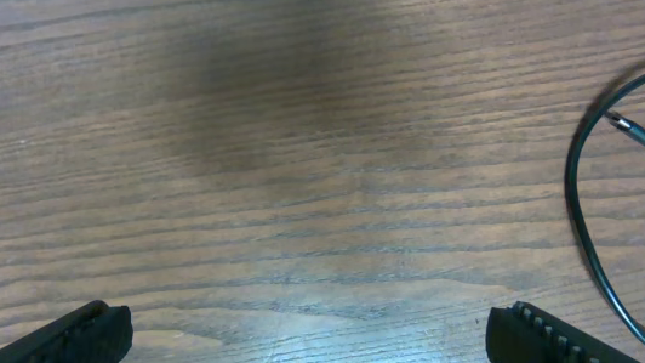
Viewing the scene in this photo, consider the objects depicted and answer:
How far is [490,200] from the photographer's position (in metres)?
0.222

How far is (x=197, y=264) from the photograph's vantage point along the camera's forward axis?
22.1 centimetres

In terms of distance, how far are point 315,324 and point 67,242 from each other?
15.1cm

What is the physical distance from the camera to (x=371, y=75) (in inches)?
8.93

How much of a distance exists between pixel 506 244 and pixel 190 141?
0.614 ft

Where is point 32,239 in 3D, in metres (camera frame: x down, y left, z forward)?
(0.034, 0.170, 0.223)

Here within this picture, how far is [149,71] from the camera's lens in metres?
0.228

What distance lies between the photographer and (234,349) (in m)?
0.218

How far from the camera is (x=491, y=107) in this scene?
0.738 feet

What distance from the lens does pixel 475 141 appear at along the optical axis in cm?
22.4

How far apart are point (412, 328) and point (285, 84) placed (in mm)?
155

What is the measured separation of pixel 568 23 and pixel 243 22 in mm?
187

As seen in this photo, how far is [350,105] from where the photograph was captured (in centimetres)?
22.6

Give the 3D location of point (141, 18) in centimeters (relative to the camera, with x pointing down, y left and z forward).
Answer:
(-9.7, 10.8, 23.1)

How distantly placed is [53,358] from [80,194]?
0.603ft

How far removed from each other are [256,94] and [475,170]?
132 millimetres

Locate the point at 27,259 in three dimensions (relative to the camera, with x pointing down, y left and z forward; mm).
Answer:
(45, 172, 222)

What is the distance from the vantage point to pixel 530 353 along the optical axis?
0.265ft
